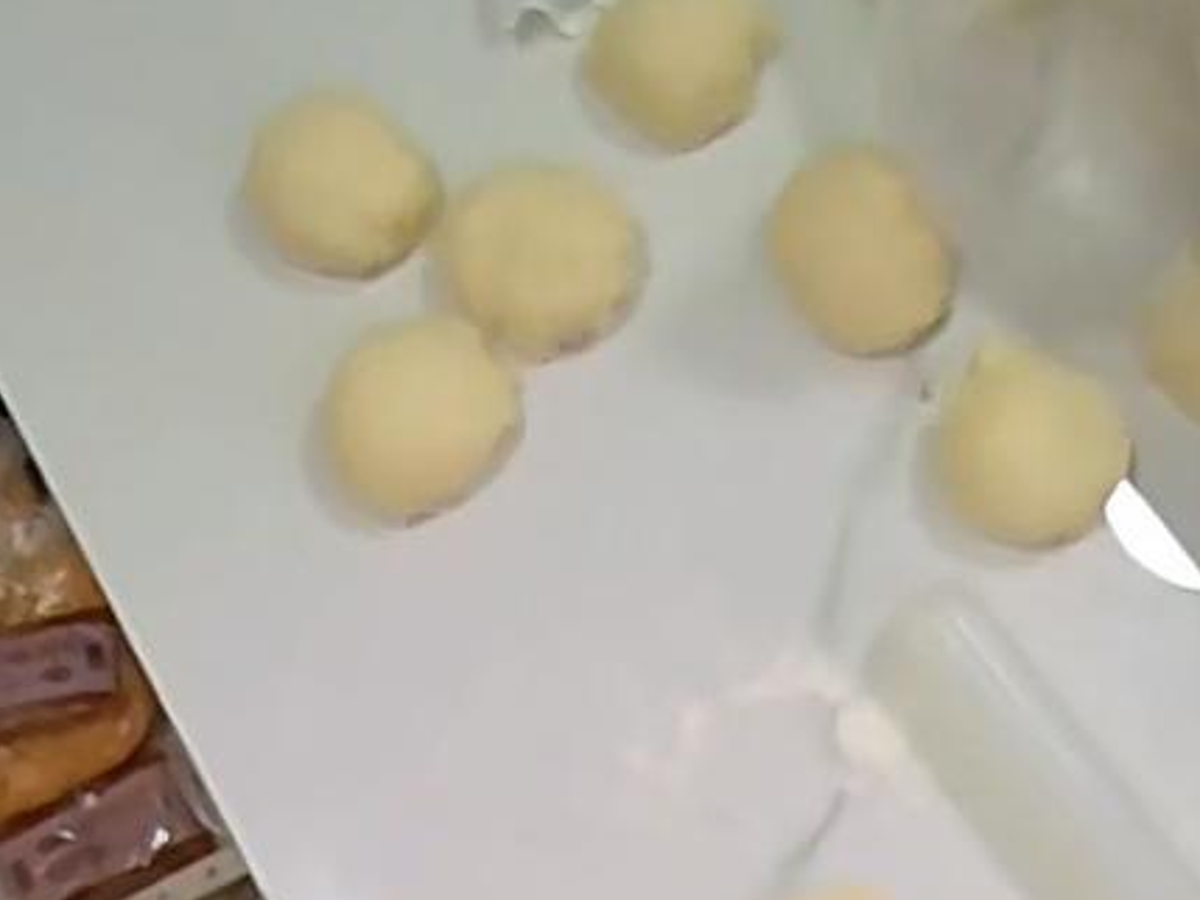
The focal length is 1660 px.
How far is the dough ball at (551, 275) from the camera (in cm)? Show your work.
Edge pixels: (435, 258), (645, 258)
True size: about 7.6 cm
Size in the image = 645 - 435 = 210 px
Depth = focal length * true size / size in the image = 1660 * 7.6 / 210 = 60.1 cm
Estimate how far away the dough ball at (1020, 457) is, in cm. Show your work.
Edge pixels: (942, 399), (1110, 498)
True size: about 6.9 cm
Size in the image = sqrt((1110 - 942)^2 + (498 - 399)^2) = 195 px
Depth = focal length * true size / size in the image = 1660 * 6.9 / 195 = 58.7 cm
